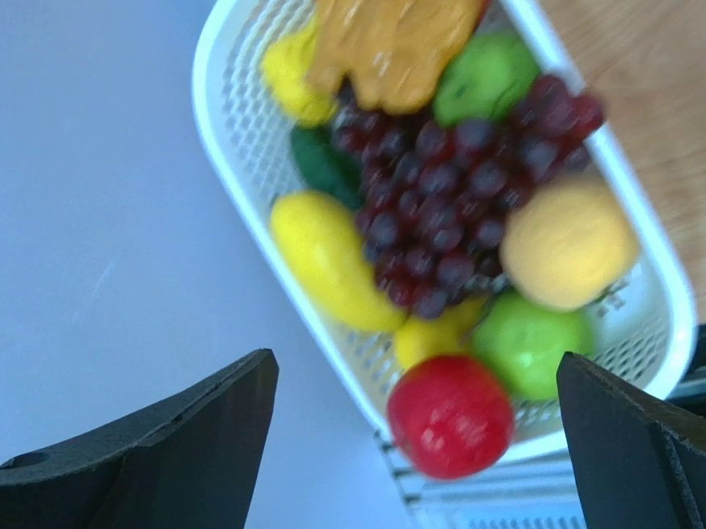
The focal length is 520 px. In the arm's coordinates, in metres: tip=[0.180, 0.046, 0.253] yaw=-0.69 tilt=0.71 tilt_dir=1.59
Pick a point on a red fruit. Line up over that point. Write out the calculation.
Red fruit: pixel (450, 410)
Going straight down, the gripper lands at: (565, 238)
Error right in the picture ≈ -0.050 m
Error up in the picture ≈ -0.106 m
Picture right, in the arm's axes = (cos(yaw), sin(yaw)) = (cos(-0.69), sin(-0.69)) = (0.771, -0.637)
Picture up, in the arm's axes = (-sin(yaw), cos(yaw)) = (0.637, 0.771)
Move = error right * picture right + error up * picture up = -0.050 * (0.771, -0.637) + (-0.106) * (0.637, 0.771) = (-0.106, -0.050) m
Target = tip + move = (0.180, 0.046) + (-0.106, -0.050) = (0.074, -0.004) m
Length of the move = sqrt((-0.106)^2 + (-0.050)^2) = 0.117 m
Already lined up (within 0.02 m)? 0.117 >= 0.02, so no
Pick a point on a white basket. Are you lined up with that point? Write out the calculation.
White basket: pixel (646, 314)
Going straight down, the gripper lands at: (565, 238)
Error right in the picture ≈ 0.042 m
Error up in the picture ≈ -0.062 m
Picture right, in the arm's axes = (cos(yaw), sin(yaw)) = (cos(-0.69), sin(-0.69)) = (0.771, -0.637)
Picture up, in the arm's axes = (-sin(yaw), cos(yaw)) = (0.637, 0.771)
Move = error right * picture right + error up * picture up = 0.042 * (0.771, -0.637) + (-0.062) * (0.637, 0.771) = (-0.007, -0.075) m
Target = tip + move = (0.180, 0.046) + (-0.007, -0.075) = (0.173, -0.029) m
Length of the move = sqrt((-0.007)^2 + (-0.075)^2) = 0.075 m
Lined up (within 0.02 m)? 0.075 >= 0.02, so no
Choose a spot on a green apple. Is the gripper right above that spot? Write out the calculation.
Green apple: pixel (525, 334)
Going straight down, the gripper lands at: (565, 238)
Error right in the picture ≈ -0.020 m
Error up in the picture ≈ -0.065 m
Picture right, in the arm's axes = (cos(yaw), sin(yaw)) = (cos(-0.69), sin(-0.69)) = (0.771, -0.637)
Picture up, in the arm's axes = (-sin(yaw), cos(yaw)) = (0.637, 0.771)
Move = error right * picture right + error up * picture up = -0.020 * (0.771, -0.637) + (-0.065) * (0.637, 0.771) = (-0.057, -0.037) m
Target = tip + move = (0.180, 0.046) + (-0.057, -0.037) = (0.123, 0.009) m
Length of the move = sqrt((-0.057)^2 + (-0.037)^2) = 0.068 m
Lined up (within 0.02 m)? 0.068 >= 0.02, so no
